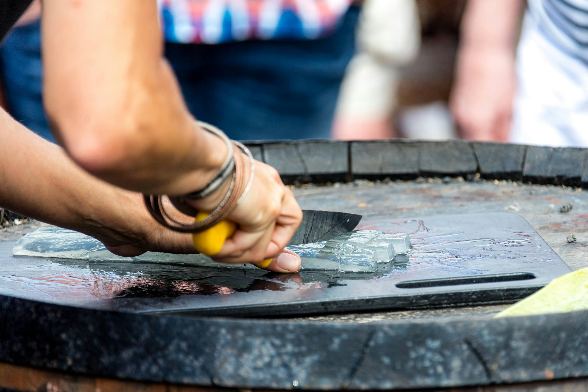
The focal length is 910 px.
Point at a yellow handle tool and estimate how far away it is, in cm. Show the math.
Pixel: (217, 237)
Edges: (195, 220), (270, 262)
Apparent size = sqrt((270 - 195)**2 + (262 - 220)**2) = 86 px
True size ~ 6.4 cm
Depth = focal length * true size / apparent size = 910 * 6.4 / 86 = 67.7 cm
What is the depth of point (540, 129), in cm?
151.4
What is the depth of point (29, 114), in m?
1.68
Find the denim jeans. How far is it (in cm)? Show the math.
Pixel: (267, 83)
Edges: (181, 88), (343, 76)
Apparent size = sqrt((343 - 181)**2 + (88 - 76)**2) = 162 px
True size ~ 30.4 cm
Depth = focal length * true size / apparent size = 910 * 30.4 / 162 = 170.8 cm
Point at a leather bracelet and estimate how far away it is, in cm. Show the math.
Pixel: (221, 209)
Edges: (161, 224), (254, 170)
Apparent size = sqrt((254 - 161)**2 + (224 - 170)**2) = 108 px
True size ~ 7.8 cm
Depth = focal length * true size / apparent size = 910 * 7.8 / 108 = 65.7 cm
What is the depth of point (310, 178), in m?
1.18
